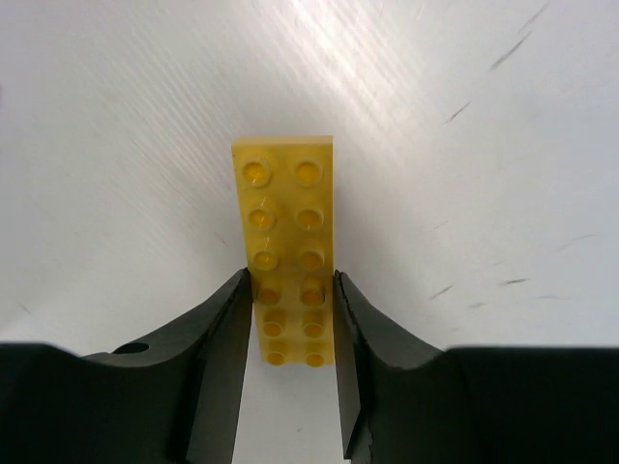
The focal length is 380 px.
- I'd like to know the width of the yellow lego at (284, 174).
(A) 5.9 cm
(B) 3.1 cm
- (B) 3.1 cm
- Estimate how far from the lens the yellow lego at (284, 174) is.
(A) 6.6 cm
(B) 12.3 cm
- (B) 12.3 cm
